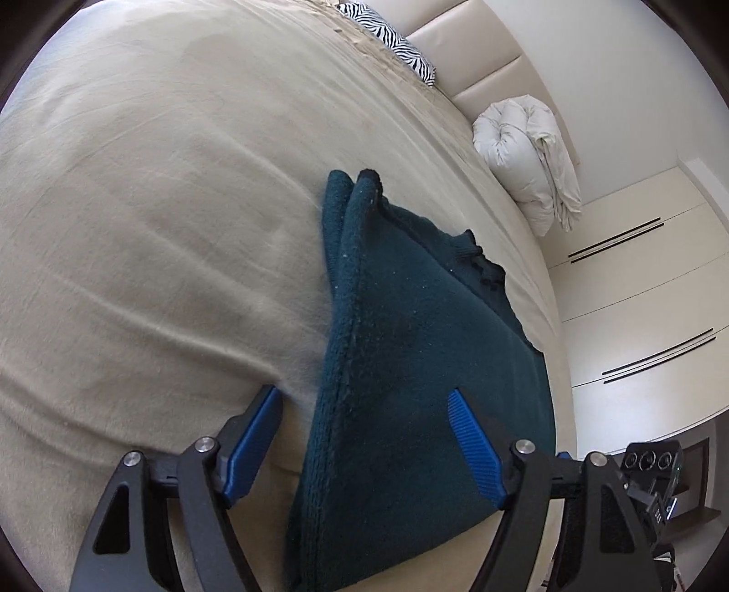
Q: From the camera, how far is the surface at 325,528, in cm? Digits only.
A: 9.8
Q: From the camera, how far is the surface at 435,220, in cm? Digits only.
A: 31.0
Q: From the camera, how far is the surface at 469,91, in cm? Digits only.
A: 112.1
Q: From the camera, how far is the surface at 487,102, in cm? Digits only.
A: 114.3
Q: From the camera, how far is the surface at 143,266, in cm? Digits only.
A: 8.4
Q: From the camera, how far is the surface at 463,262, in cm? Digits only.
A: 30.3
